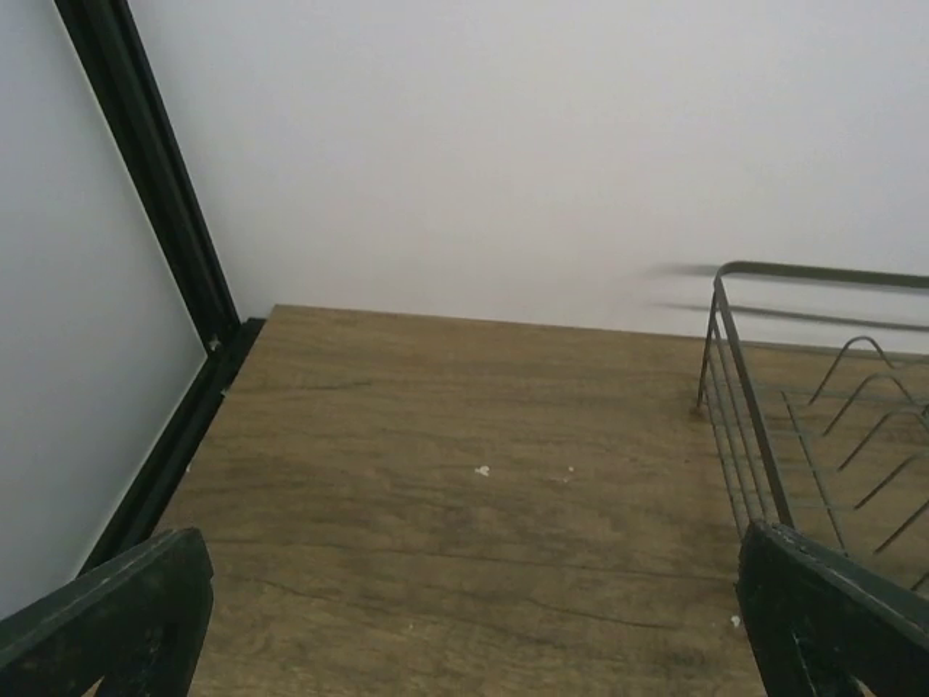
Q1. Quick sanity check: is the dish rack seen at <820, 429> closer than 0.18 meters to the end effector tips?
A1. nope

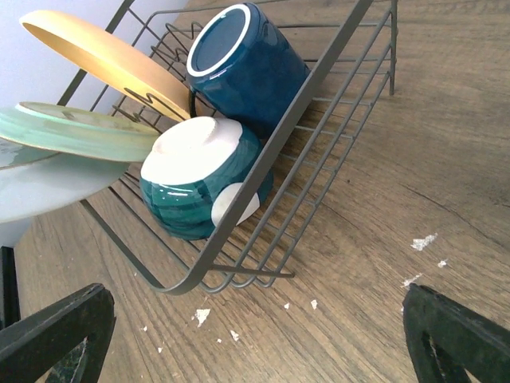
Q2. Quick sanity check: is the dish rack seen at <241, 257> closer than 0.2 meters to the end effector tips?
A2. yep

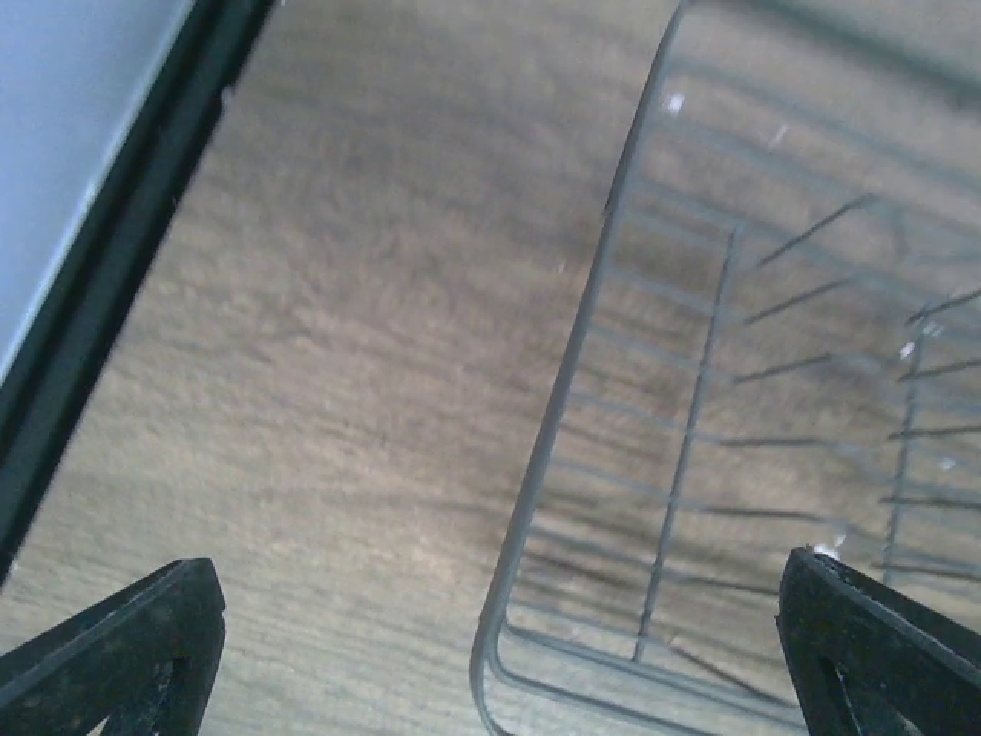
Q3. Quick sanity check: is the dish rack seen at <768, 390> closer than 0.35 meters to the end effector tips?
A3. yep

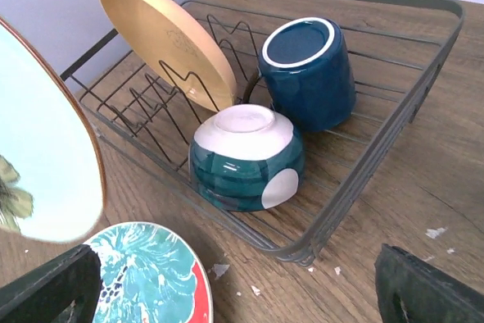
Q4. Quick sanity check: is the plate seen at <158, 29> closer than 0.1 meters to the end effector tips?
A4. nope

